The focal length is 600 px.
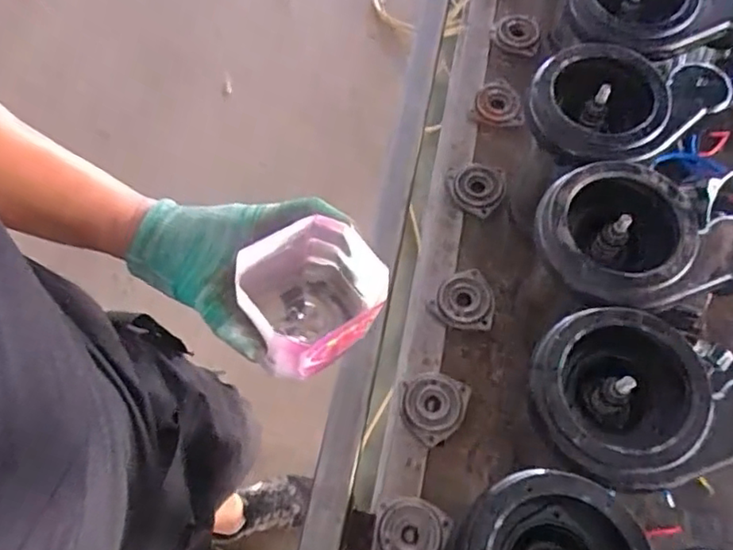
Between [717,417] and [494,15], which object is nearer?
[717,417]

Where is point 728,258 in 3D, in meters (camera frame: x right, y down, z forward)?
(0.270, -0.012, 0.447)

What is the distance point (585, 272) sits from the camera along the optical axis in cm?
43.8

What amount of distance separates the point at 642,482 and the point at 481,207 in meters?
0.35

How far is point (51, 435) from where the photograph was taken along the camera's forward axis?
31.4 cm

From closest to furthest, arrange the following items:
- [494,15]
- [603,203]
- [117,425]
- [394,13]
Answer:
1. [117,425]
2. [603,203]
3. [494,15]
4. [394,13]

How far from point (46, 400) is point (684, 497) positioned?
519 millimetres

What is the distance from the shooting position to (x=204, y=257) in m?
0.40

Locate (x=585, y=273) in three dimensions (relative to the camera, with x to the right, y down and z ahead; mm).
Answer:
(160, -1, 439)

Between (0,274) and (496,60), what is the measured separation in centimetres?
66.8

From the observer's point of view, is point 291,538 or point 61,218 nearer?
point 61,218

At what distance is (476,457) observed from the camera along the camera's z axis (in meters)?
0.58

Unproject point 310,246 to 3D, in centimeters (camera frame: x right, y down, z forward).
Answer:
(-4.1, -2.0, 43.4)

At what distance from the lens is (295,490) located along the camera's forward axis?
125.9 centimetres

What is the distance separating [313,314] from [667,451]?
26.3 cm

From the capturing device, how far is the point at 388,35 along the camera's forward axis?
1790mm

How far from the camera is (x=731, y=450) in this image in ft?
1.27

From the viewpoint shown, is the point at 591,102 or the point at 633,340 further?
the point at 591,102

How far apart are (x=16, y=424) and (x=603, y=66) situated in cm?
52.3

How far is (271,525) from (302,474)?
0.408ft

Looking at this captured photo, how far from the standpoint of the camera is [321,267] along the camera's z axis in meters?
0.46

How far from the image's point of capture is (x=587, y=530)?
386 mm

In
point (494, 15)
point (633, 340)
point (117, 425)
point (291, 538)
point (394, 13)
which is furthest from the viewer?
point (394, 13)
